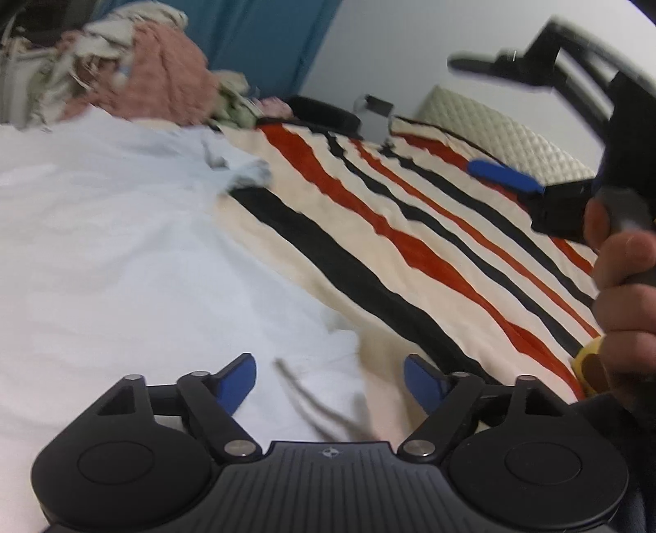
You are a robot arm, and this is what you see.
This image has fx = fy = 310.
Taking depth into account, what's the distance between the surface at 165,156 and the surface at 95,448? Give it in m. ~0.484 m
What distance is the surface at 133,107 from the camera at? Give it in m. ~0.701 m
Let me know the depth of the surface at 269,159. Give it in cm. ~56.2 cm
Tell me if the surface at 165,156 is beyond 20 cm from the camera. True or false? true
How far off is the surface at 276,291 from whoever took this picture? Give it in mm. ~258 mm
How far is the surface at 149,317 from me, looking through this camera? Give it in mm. ~173 mm
